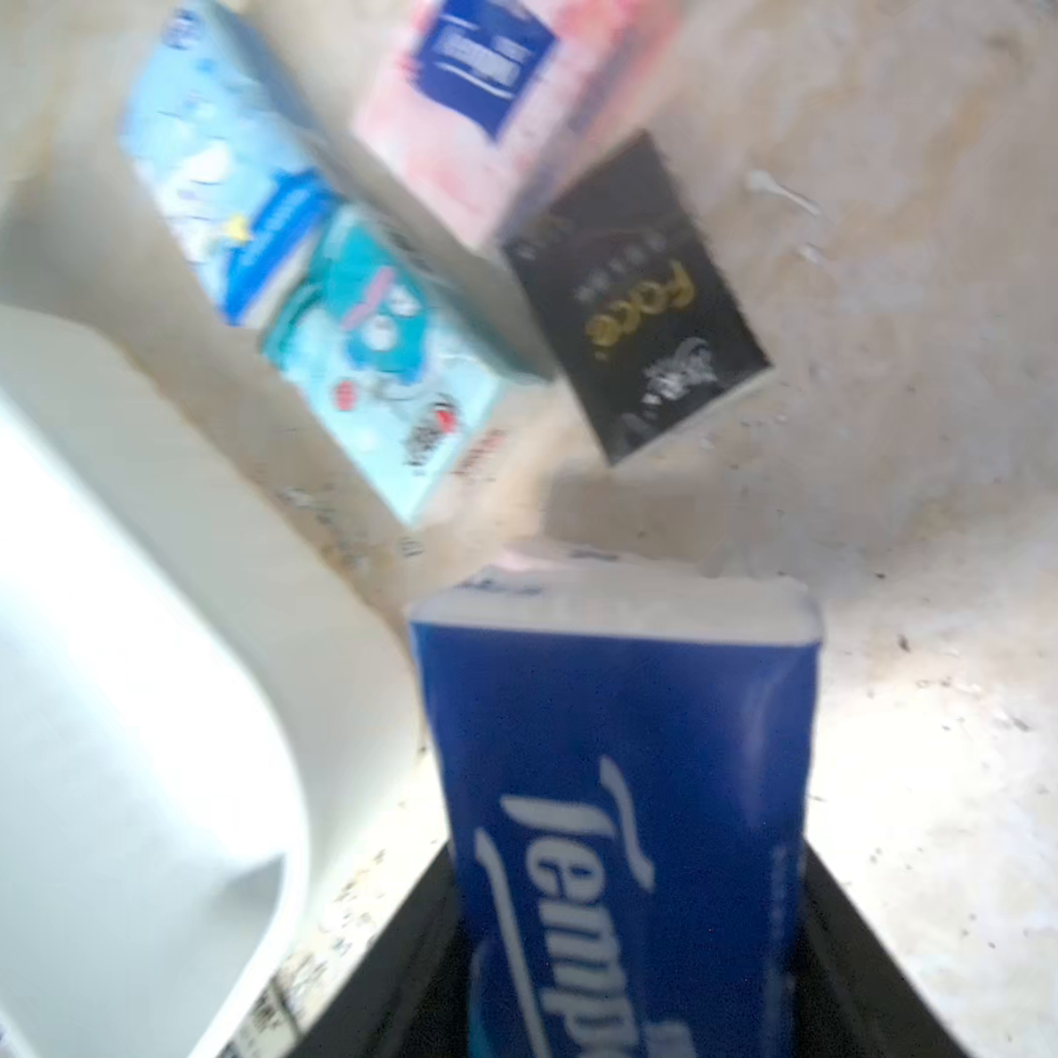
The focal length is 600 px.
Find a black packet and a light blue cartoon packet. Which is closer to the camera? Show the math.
Black packet: pixel (637, 313), depth ≈ 14.0 cm
Light blue cartoon packet: pixel (216, 117), depth ≈ 16.5 cm
Compare the depths: 14.0 < 16.5
Closer to the camera: black packet
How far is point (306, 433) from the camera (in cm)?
20.4
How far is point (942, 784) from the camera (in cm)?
15.2
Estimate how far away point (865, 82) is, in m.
0.142
